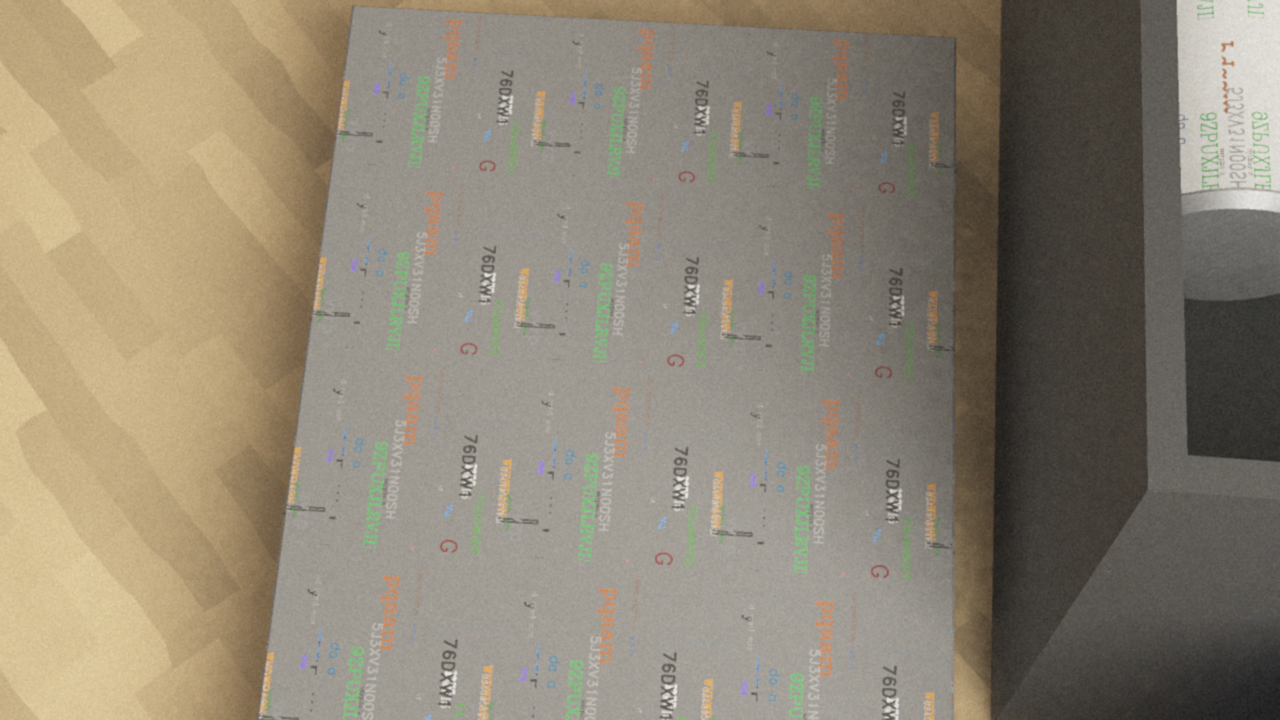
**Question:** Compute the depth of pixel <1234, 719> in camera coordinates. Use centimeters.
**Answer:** Estimated at 61.7 centimetres.

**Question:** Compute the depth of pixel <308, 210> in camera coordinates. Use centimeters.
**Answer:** Estimated at 72.1 centimetres.

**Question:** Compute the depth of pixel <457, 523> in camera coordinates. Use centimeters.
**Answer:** Estimated at 61.8 centimetres.

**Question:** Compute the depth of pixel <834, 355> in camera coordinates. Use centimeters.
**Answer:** Estimated at 63.9 centimetres.

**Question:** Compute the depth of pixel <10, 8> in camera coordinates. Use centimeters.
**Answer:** Estimated at 75.3 centimetres.

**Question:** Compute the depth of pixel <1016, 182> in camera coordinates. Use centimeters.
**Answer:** Estimated at 68.1 centimetres.

